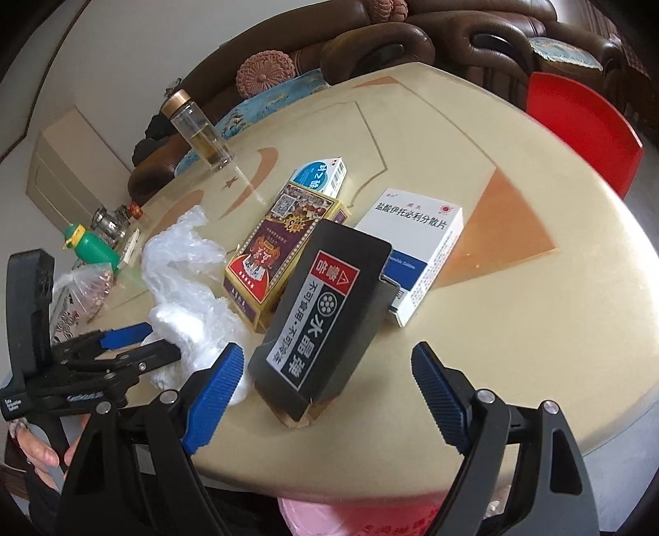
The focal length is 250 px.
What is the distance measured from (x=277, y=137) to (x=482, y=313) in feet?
1.530

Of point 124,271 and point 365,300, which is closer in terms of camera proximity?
point 365,300

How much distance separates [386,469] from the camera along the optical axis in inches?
3.96

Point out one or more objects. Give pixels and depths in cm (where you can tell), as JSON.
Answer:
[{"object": "purple-and-gold box", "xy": [284, 248], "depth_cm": 16.7}, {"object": "red chair", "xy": [580, 128]}, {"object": "black box", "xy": [325, 309], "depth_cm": 12.0}, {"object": "green bottle", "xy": [89, 248]}, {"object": "white-and-blue medicine box", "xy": [415, 248], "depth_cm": 14.0}, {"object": "pink-lined bin", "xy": [370, 516]}]

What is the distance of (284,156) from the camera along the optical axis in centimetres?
35.5

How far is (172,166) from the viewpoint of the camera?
1.164m

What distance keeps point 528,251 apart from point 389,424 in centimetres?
13.7

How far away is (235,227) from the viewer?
29.4cm

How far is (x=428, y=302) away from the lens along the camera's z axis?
14.3 cm

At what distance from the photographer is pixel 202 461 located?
0.141 m

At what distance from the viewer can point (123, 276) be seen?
1.498ft

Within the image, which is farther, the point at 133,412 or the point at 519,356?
the point at 519,356

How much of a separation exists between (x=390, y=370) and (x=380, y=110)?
1.214 ft

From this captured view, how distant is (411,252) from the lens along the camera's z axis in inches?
5.53

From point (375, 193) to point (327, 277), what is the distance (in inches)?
5.04

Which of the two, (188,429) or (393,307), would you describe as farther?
(393,307)

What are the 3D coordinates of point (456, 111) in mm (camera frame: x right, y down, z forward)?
(171, -218, 246)

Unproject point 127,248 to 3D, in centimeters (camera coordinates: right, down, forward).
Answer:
(-51.0, -7.6, 49.9)
